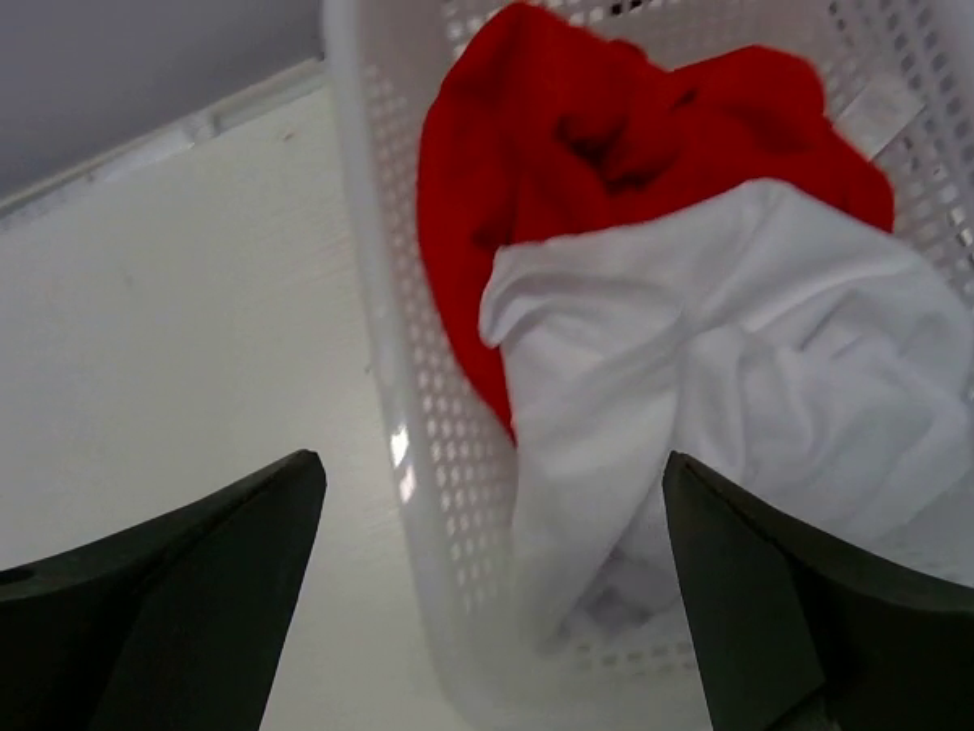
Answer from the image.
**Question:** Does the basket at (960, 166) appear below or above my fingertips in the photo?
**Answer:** above

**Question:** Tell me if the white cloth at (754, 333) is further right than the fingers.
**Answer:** yes

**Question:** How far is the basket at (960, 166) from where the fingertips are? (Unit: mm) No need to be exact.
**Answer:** 259

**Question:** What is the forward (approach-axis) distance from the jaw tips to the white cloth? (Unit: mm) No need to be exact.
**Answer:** 104

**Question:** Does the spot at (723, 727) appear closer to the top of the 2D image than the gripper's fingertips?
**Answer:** no

